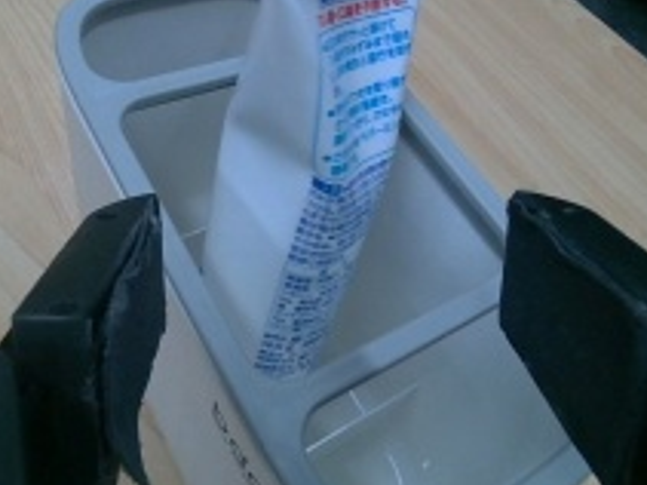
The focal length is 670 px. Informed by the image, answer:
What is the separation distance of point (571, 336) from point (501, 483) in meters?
0.056

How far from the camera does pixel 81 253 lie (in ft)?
0.254

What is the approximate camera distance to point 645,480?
76mm

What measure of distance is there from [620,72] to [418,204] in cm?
27.6

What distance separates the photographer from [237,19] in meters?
0.184

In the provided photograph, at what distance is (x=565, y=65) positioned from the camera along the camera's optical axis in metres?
0.381

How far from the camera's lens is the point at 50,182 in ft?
0.850

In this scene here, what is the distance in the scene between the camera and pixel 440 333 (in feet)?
0.448

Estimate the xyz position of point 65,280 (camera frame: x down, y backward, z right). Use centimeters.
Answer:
(0.4, -7.1, -2.8)

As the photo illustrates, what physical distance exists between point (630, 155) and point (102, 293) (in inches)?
13.47

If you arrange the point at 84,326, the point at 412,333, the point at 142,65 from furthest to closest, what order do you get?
the point at 142,65, the point at 412,333, the point at 84,326

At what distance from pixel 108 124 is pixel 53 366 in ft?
0.279

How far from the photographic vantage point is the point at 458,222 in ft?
0.546

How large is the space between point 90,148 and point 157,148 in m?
0.019

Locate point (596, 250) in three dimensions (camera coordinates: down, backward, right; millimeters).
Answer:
(1, -82, 32)

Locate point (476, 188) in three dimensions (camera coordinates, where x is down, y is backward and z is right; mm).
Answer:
(-13, -160, 36)

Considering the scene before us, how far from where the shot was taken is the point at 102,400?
0.068 m

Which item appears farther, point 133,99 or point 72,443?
point 133,99

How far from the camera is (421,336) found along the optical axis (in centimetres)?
13.5

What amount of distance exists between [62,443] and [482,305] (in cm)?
9.6

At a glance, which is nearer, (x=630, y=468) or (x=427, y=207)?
(x=630, y=468)

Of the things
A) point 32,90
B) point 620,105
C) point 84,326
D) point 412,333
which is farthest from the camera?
point 620,105
